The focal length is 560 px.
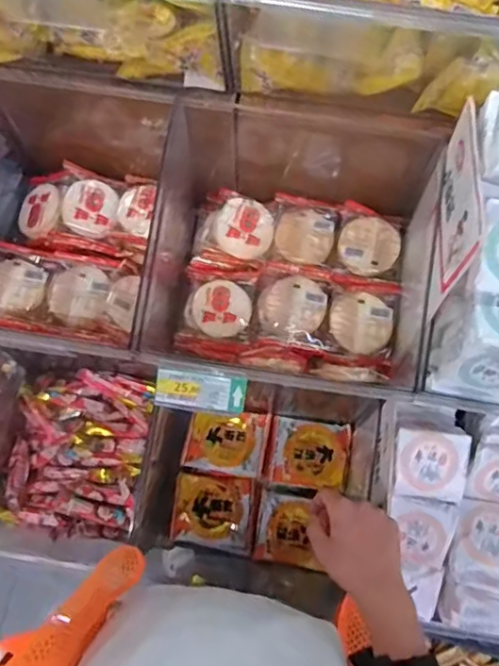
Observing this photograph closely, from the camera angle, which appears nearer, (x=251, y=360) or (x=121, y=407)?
(x=251, y=360)

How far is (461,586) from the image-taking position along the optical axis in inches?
26.69

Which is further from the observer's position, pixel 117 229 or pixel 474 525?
pixel 117 229

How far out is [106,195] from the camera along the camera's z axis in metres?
0.728

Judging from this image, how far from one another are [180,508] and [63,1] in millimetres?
688

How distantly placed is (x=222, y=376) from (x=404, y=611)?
0.283 m

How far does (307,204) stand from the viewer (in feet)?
2.415

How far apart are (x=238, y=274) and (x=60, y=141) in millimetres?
319

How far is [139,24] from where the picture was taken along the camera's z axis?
1.790ft

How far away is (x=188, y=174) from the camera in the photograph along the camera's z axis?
2.389ft

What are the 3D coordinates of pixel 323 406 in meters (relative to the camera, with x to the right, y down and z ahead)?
(0.122, 0.121, 0.924)

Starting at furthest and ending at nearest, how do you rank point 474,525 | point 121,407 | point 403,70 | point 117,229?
point 121,407
point 117,229
point 474,525
point 403,70

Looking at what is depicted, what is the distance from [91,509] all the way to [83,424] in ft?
0.410

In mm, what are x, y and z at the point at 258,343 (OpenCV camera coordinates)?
(12, 13, 682)

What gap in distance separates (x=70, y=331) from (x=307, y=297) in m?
0.296

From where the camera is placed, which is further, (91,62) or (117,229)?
(117,229)

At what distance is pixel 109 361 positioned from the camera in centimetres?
84.5

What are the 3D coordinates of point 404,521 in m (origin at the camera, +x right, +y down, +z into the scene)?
(0.184, 0.224, 0.662)

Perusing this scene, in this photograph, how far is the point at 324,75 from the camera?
0.588 metres

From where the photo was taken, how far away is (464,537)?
65.7 centimetres

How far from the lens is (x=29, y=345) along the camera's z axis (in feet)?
1.984

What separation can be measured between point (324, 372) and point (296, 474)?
26.6 centimetres

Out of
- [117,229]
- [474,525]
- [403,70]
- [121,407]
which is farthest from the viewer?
[121,407]
